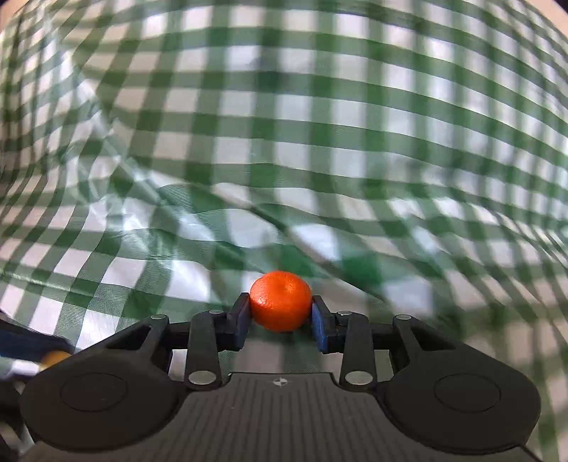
### What's the spatial distance between the checked cloth at x=320, y=142 and the small orange mandarin at x=280, y=300, in cm? Use a full sentence.
The segment joining the checked cloth at x=320, y=142 and the small orange mandarin at x=280, y=300 has a length of 19.8 cm.

### Camera distance of the spot at pixel x=416, y=97, in cm? Use a full sentence.
The estimated depth of the spot at pixel x=416, y=97 from the camera is 25.2 cm.

### Which sits in front relative to the camera, the small orange mandarin at x=280, y=300 or the checked cloth at x=320, y=142? Use a full sentence.
Between the small orange mandarin at x=280, y=300 and the checked cloth at x=320, y=142, the one that comes first in depth is the small orange mandarin.

### what is distance of the spot at pixel x=435, y=152 to the camera
Use cm. Use a full sentence.
The spot at pixel x=435, y=152 has a depth from the camera of 26.9 cm.

### Which is the closer of the two, the spot at pixel x=293, y=369 or the spot at pixel x=166, y=92? Use a full sentence.
Of the spot at pixel x=293, y=369 and the spot at pixel x=166, y=92, the lower depth value goes to the spot at pixel x=293, y=369.

### Please tell me the depth of the spot at pixel x=264, y=132 as seen from the camera. Use cm. Use a full sentence.
The z-distance from the camera to the spot at pixel x=264, y=132 is 25.9 cm.

### At what distance from the camera does the spot at pixel x=424, y=337 appear, in cm? Use a full sentence.
The distance from the camera to the spot at pixel x=424, y=337 is 7.6 cm.

### What is the depth value of the spot at pixel x=383, y=235, in cm? Use a full sentence.
The spot at pixel x=383, y=235 has a depth from the camera of 21.5 cm.

